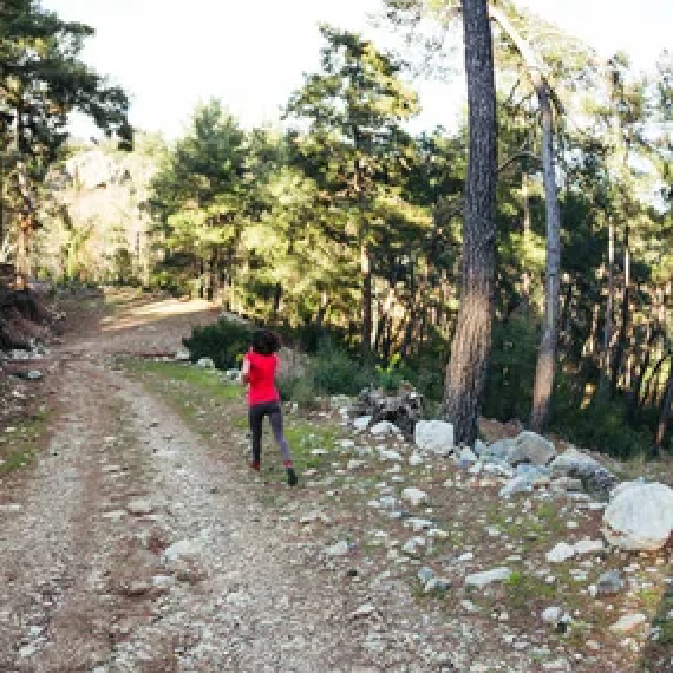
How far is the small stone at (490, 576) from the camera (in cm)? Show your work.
Opposite edges: (464, 583), (511, 572)
True size ≈ 35.2 cm
Size in the image = √((511 - 464)² + (583 - 572)²) = 48 px
Focal length ≈ 780 px
Depth = focal length · true size / size in the image = 780 · 35.2 / 48 = 572.0 cm
